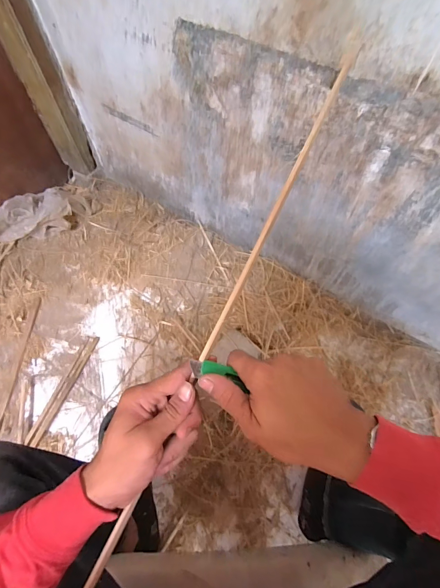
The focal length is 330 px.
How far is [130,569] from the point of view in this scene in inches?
18.76

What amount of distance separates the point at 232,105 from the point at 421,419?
872 mm

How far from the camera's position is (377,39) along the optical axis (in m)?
0.457

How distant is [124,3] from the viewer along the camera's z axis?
62.9 centimetres

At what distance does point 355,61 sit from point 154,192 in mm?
729

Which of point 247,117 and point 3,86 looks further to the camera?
point 3,86

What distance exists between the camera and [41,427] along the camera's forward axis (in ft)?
2.690

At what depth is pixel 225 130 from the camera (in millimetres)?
725

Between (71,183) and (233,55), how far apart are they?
809mm

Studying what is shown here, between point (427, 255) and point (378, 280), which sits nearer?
point (427, 255)

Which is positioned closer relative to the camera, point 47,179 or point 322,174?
point 322,174

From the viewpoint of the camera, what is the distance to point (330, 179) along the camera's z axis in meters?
0.673

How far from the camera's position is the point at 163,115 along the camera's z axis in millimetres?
793

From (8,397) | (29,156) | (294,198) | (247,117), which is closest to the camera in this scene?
(247,117)

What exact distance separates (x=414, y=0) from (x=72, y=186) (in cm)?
107.4

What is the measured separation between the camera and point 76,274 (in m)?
1.015

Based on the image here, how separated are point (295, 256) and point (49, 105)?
79.4 cm

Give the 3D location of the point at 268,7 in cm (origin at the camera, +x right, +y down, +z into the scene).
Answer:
(7.4, -43.3, 50.5)

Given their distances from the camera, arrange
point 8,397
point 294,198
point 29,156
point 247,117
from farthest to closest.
point 29,156 > point 8,397 > point 294,198 > point 247,117

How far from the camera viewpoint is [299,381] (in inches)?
11.34

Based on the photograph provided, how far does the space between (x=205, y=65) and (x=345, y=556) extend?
2.987 ft

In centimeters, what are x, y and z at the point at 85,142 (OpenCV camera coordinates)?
(-41.9, -47.4, 104.6)

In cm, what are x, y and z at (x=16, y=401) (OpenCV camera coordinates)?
(-52.0, 27.6, 84.6)
